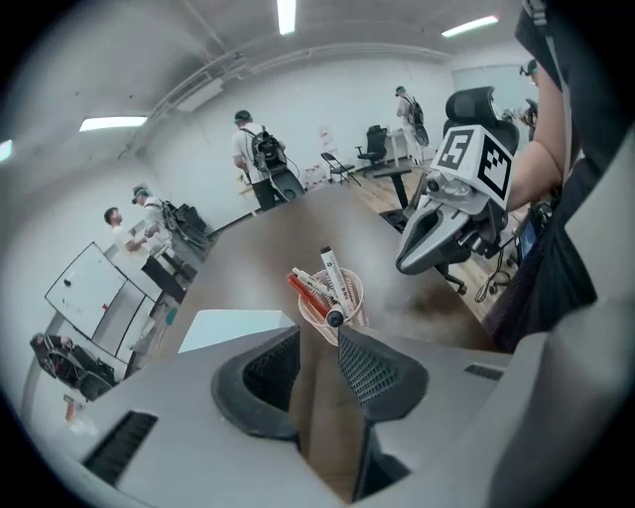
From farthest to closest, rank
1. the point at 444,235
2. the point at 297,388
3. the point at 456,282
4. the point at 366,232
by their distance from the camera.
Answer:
the point at 456,282, the point at 366,232, the point at 297,388, the point at 444,235

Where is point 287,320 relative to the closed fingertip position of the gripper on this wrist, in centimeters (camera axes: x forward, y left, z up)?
(13.9, 6.4, -6.6)

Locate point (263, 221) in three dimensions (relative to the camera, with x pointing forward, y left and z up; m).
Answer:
(0.759, 0.294, 0.169)

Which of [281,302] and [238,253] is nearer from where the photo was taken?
[281,302]

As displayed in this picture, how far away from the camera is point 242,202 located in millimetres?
3411

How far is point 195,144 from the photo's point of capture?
2.392 m

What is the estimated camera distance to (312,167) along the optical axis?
3.125 metres

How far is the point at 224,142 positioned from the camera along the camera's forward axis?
254.9cm

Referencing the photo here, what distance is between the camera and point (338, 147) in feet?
9.716

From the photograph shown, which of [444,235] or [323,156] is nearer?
[444,235]

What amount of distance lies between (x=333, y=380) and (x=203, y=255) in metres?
2.702

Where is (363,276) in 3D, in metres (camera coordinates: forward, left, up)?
(0.308, -0.095, -0.049)

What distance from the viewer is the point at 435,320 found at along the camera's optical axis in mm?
192

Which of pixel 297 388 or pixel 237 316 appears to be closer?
pixel 297 388

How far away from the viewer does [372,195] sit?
2.346 metres

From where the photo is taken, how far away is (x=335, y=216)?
0.534 metres

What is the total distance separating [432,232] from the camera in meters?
0.158

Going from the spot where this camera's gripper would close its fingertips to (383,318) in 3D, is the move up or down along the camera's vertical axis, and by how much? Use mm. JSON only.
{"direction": "down", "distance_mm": 57}

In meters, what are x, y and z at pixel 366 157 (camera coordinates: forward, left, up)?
(2.843, -1.032, 2.089)

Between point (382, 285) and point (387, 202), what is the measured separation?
216.5cm

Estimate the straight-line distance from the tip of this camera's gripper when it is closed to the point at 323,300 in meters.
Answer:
0.096

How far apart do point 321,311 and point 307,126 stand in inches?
146.76

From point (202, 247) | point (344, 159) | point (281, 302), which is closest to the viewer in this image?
point (281, 302)

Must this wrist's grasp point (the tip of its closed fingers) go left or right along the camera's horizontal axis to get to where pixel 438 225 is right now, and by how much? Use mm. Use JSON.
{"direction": "right", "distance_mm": 138}

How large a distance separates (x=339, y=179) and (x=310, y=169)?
0.725m

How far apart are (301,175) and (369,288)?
3538 mm

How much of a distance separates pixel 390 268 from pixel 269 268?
0.331 m
